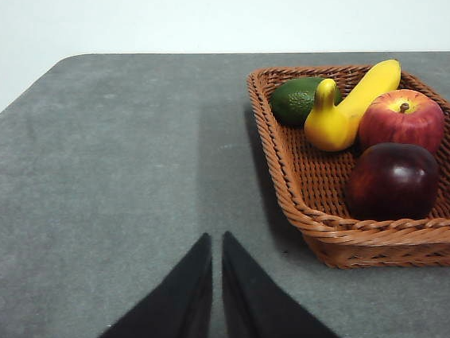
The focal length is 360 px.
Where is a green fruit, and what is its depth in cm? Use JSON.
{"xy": [298, 99], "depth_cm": 39.8}
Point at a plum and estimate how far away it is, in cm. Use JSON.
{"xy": [393, 180], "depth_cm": 25.6}
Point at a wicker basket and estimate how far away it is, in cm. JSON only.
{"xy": [370, 239], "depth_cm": 21.1}
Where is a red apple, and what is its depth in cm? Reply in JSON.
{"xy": [401, 119], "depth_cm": 30.8}
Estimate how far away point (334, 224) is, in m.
0.21
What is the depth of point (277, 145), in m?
0.29
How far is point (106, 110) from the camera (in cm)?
49.4
